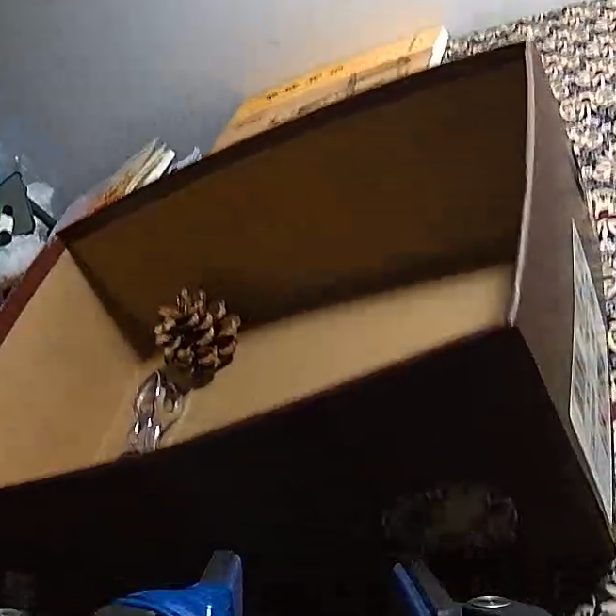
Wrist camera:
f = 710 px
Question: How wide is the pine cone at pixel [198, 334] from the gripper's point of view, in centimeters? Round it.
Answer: My estimate is 5 cm.

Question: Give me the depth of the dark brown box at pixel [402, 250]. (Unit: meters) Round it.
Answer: 0.38 m or so.

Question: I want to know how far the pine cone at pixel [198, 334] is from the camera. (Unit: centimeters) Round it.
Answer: Estimated at 40 cm.

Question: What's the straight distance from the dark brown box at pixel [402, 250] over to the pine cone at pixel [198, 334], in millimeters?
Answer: That's roughly 127 mm.

